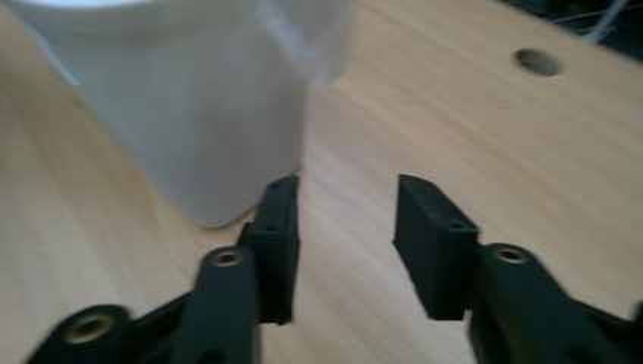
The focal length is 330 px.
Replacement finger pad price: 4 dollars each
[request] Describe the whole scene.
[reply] A white container stands on a light wood-grain surface at the upper left, with something translucent at its side. Two black gripper fingers reach in from the bottom of the view, with nothing held between them. A round hole in the surface and part of a pale cable can be seen towards the upper right.
[request] In this picture, how far from the camera is point x=47, y=17, in inches? Leave out the unit.
[reply] 4.1
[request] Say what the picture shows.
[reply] The picture shows an open black gripper over a light wooden surface, next to a white container.
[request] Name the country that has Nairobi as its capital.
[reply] Nairobi is the capital of Kenya.
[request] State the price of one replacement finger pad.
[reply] 4 dollars
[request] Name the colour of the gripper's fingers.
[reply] Black
